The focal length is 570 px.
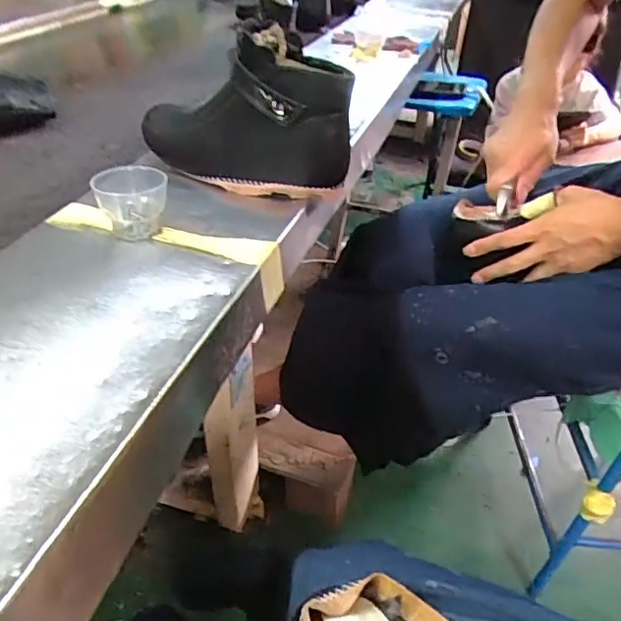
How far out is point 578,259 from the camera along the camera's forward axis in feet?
2.13

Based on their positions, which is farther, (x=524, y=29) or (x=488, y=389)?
(x=524, y=29)

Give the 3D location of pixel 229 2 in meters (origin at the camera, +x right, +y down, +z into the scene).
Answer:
(-0.255, -0.969, 1.782)

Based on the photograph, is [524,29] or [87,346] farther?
[524,29]

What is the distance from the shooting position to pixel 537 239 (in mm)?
655

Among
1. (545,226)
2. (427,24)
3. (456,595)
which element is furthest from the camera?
(427,24)

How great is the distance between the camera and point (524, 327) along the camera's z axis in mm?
648

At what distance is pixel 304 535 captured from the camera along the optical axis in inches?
39.04

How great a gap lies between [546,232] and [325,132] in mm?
285

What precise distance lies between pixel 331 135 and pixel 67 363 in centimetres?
33.0

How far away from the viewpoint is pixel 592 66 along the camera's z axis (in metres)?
1.26

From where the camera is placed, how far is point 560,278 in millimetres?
668

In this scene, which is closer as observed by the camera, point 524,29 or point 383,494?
point 383,494

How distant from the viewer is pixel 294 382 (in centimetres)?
88.0

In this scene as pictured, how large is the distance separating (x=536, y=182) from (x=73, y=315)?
588 mm

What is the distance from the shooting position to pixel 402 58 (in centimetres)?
106.3

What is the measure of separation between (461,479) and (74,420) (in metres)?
0.92

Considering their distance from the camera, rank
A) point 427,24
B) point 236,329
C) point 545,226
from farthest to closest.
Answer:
point 427,24 > point 545,226 > point 236,329

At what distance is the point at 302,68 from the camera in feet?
1.75

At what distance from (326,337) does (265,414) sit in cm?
29.2

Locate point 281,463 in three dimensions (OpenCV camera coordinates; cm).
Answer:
(-5.2, 27.4, 101.6)

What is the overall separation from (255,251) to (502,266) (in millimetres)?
345

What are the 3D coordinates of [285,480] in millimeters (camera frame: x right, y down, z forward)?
(-45, 306, 1018)
